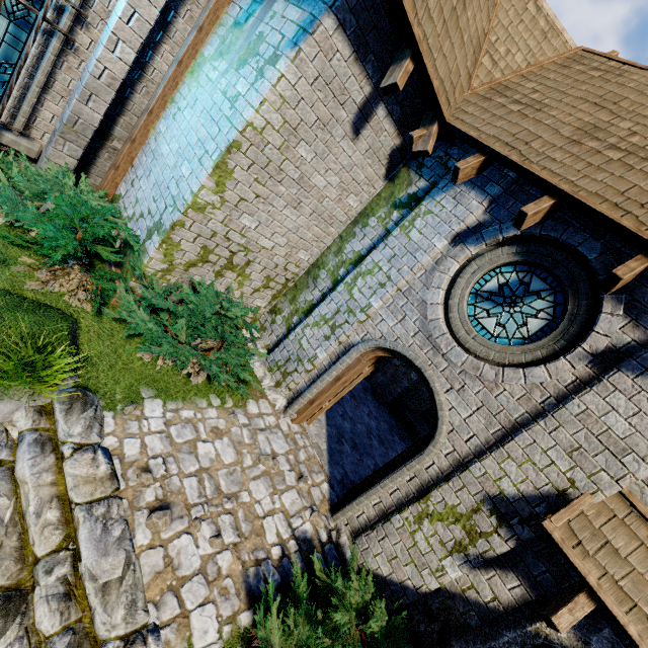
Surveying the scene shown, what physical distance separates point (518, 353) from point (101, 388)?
6103 millimetres

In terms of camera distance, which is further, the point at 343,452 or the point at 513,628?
the point at 343,452

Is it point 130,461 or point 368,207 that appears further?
point 368,207

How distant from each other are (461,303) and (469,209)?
156 cm

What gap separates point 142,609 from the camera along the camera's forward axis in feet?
11.0

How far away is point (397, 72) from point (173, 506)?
6590 mm

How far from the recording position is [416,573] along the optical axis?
4.66 meters

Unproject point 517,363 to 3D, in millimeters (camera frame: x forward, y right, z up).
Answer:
(4711, 2819, -582)

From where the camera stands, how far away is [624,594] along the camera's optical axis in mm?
3365

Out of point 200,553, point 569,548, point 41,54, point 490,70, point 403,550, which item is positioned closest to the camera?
point 569,548

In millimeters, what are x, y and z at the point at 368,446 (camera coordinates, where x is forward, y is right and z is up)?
(8289, 1127, -3121)

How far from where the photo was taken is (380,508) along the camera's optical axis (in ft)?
17.2

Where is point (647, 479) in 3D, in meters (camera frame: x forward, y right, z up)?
(3.72, 3.72, -1.79)

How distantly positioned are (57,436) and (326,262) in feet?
17.5

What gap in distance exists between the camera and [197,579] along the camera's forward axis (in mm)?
3762

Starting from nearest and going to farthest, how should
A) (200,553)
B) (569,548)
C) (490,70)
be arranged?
1. (569,548)
2. (200,553)
3. (490,70)

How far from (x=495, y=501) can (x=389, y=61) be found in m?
6.52

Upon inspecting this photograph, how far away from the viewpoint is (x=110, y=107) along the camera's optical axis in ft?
20.0

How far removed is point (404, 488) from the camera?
16.8 feet

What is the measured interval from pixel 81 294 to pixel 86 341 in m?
0.90

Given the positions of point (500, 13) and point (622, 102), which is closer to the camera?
point (622, 102)

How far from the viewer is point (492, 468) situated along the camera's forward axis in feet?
14.5

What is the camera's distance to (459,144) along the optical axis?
5926mm
